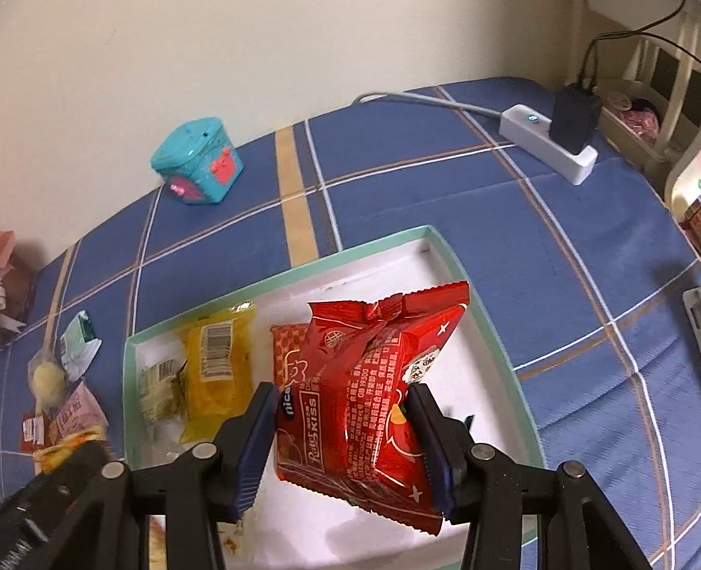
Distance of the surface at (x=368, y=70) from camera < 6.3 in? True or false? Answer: False
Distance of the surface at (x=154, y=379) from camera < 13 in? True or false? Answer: True
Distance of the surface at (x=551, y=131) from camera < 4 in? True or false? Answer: False
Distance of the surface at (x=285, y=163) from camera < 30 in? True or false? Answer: True
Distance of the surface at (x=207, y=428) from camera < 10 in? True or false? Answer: True
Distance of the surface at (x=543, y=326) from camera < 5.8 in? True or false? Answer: False
